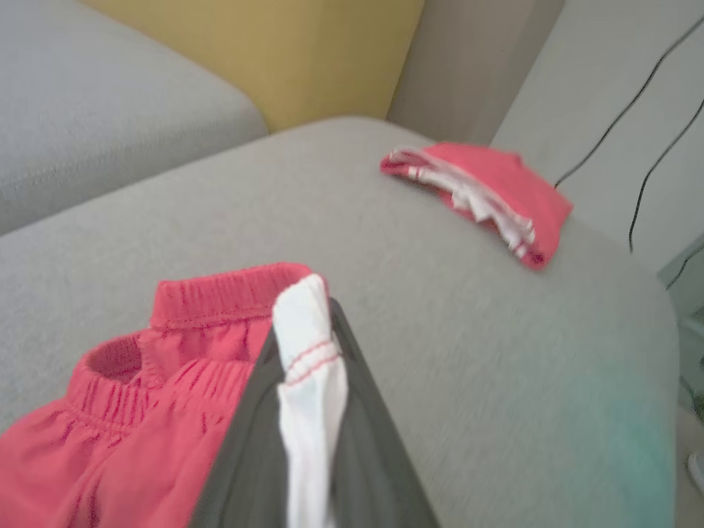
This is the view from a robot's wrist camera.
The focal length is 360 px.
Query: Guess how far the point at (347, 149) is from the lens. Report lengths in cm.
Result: 46.6
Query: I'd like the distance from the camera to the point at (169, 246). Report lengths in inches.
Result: 10.3
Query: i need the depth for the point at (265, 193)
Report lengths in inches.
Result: 13.6
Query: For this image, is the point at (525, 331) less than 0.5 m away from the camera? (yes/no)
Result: Yes.
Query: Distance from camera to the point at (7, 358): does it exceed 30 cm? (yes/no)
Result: No.
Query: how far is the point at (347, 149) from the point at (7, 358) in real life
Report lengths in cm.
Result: 40.0
